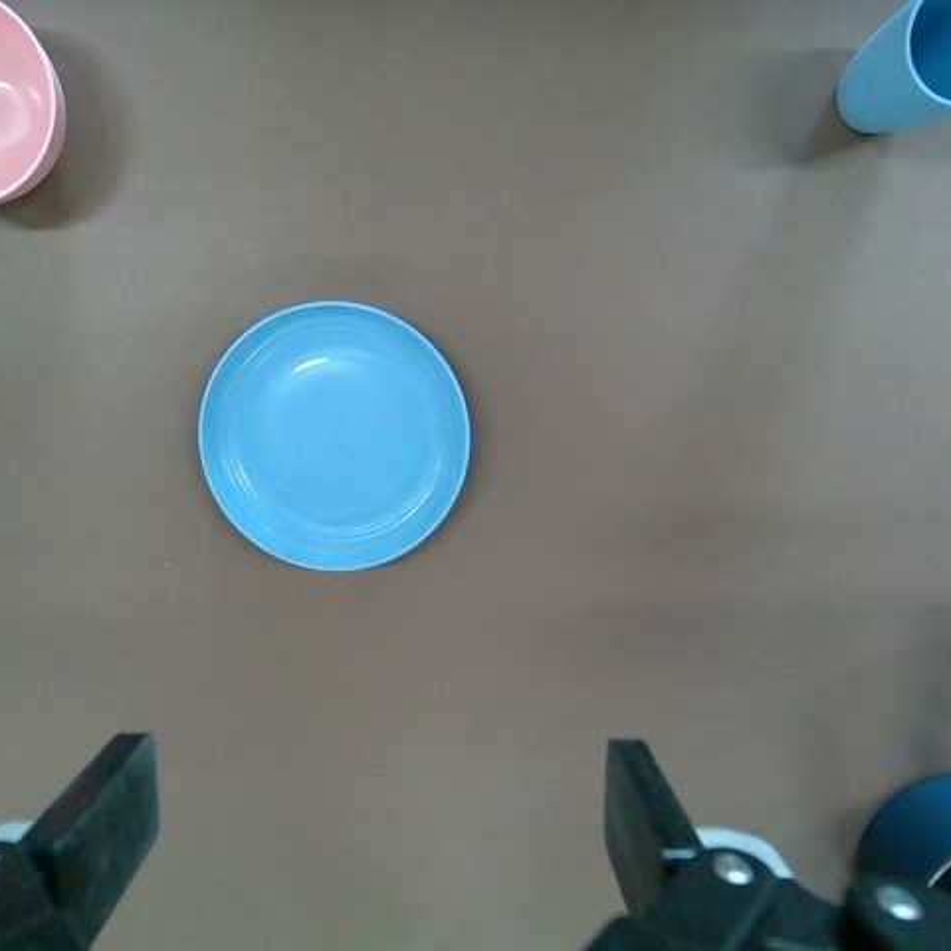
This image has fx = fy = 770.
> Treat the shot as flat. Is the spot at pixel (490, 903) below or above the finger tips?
below
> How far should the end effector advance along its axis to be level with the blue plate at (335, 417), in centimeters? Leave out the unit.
42.3
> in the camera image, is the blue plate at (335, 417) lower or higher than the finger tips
higher
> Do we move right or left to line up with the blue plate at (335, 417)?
left
